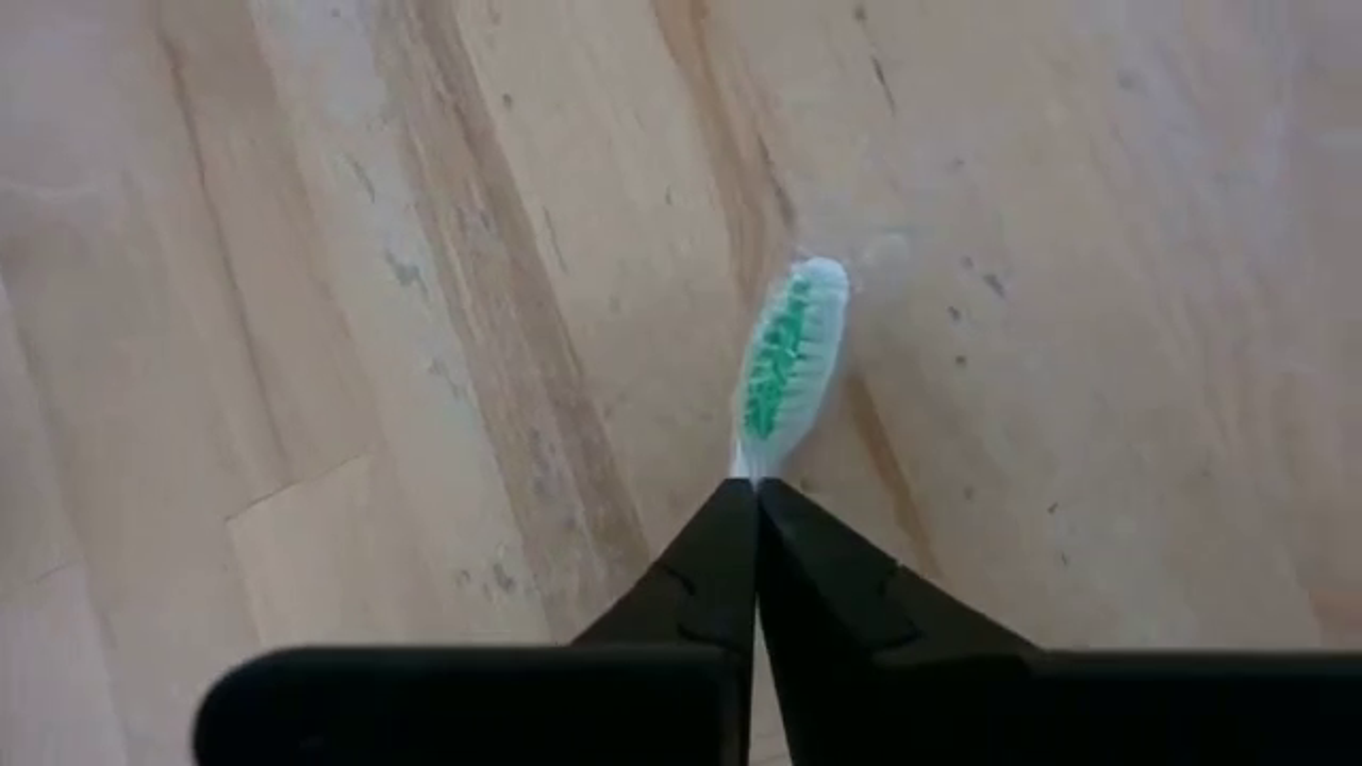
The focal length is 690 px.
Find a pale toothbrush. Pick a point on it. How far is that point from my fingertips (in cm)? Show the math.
Where the fingertips would meet: pixel (751, 503), depth: about 10.9 cm
Pale toothbrush: pixel (796, 332), depth: about 11.5 cm
Forward = object depth - fingertip depth = 11.5 - 10.9 = 0.6 cm
Right of the fingertips: about 0.8 cm
Down from the fingertips: about -2.7 cm
Straight-line distance = sqrt(forward^2 + right^2 + down^2) = sqrt(0.6^2 + 0.8^2 + (-2.7)^2) = 2.9 cm
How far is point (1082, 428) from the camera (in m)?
0.107
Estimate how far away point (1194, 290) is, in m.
0.103
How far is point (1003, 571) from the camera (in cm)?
11.0
